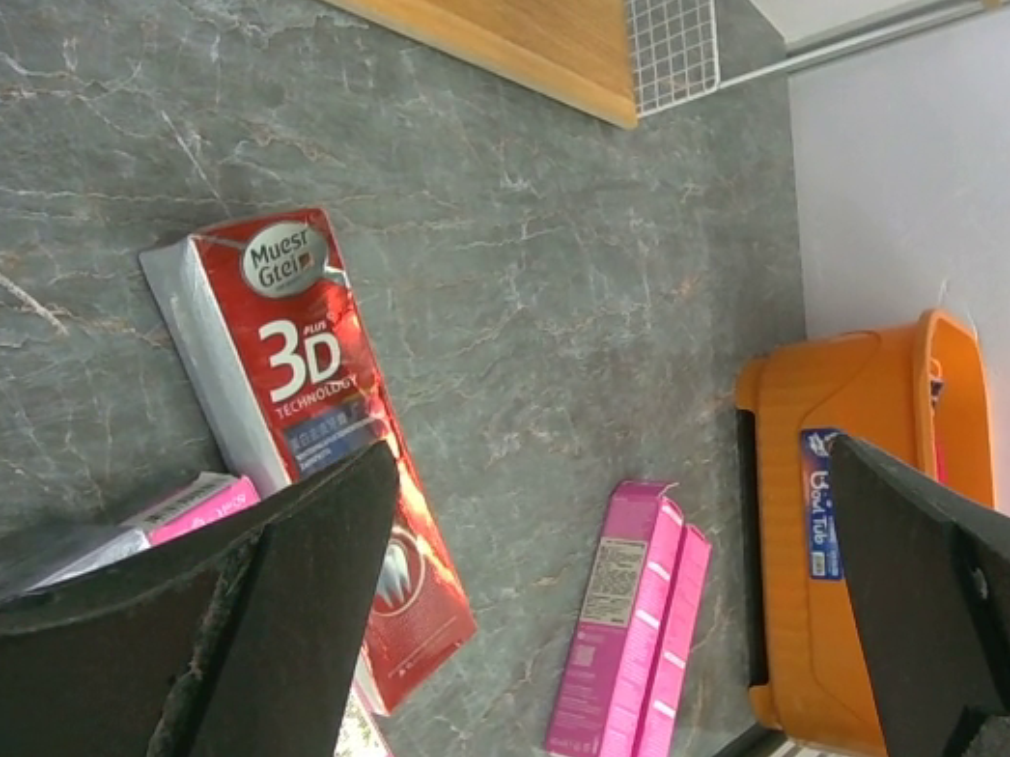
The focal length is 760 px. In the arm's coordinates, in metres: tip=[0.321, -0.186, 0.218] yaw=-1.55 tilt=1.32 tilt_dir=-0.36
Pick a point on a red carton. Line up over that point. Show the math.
Red carton: at (253, 296)
Spot straight below the gripper: (133, 498)
Gap right in the image ≈ 0.013 m
Gap up in the image ≈ 0.071 m
Image right, in the arm's axes = (cos(yaw), sin(yaw)) = (cos(-1.55), sin(-1.55)) = (0.021, -1.000)
Image up, in the arm's axes = (-sin(yaw), cos(yaw)) = (1.000, 0.021)
Move = gap right * image right + gap up * image up = 0.013 * (0.021, -1.000) + 0.071 * (1.000, 0.021) = (0.071, -0.012) m
New position = tip + move = (0.321, -0.186) + (0.071, -0.012) = (0.392, -0.198) m
Length of the move = sqrt(0.071^2 + (-0.012)^2) = 0.072 m
Already lined up (within 0.02 m)? 0.072 >= 0.02, so no
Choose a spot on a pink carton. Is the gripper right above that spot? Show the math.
Pink carton: at (597, 711)
Spot straight below the gripper: (133, 498)
Gap right in the image ≈ 0.244 m
Gap up in the image ≈ -0.107 m
Image right, in the arm's axes = (cos(yaw), sin(yaw)) = (cos(-1.55), sin(-1.55)) = (0.021, -1.000)
Image up, in the arm's axes = (-sin(yaw), cos(yaw)) = (1.000, 0.021)
Move = gap right * image right + gap up * image up = 0.244 * (0.021, -1.000) + (-0.107) * (1.000, 0.021) = (-0.102, -0.246) m
New position = tip + move = (0.321, -0.186) + (-0.102, -0.246) = (0.219, -0.432) m
Length of the move = sqrt((-0.102)^2 + (-0.246)^2) = 0.266 m
Lined up (within 0.02 m)? 0.266 >= 0.02, so no
